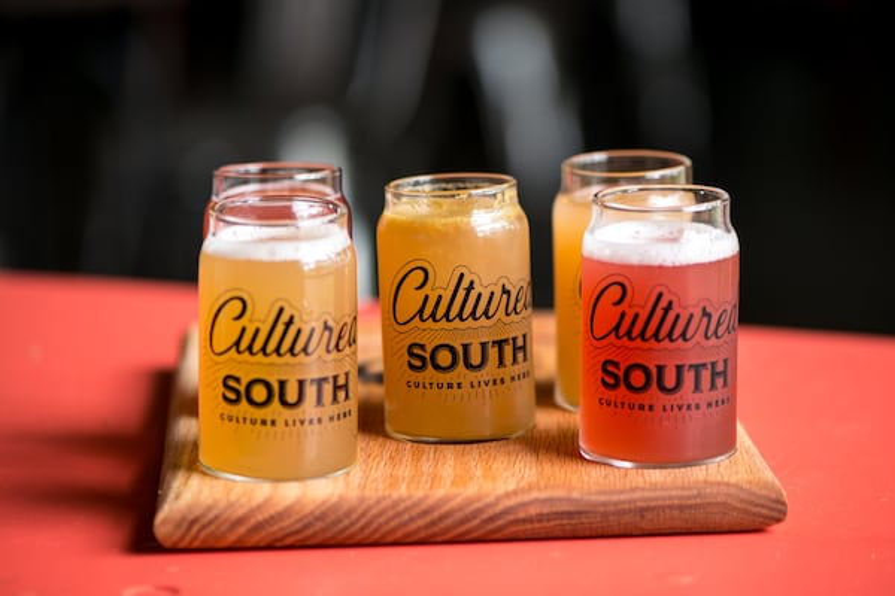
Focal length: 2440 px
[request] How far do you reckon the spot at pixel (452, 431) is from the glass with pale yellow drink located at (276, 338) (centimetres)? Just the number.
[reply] 8.4
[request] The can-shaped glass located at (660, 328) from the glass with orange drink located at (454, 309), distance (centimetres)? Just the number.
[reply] 7.9
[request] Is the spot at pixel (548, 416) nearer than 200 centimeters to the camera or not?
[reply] yes
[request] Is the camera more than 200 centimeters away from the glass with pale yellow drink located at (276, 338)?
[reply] no
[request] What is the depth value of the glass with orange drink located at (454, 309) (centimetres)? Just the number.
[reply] 84.9
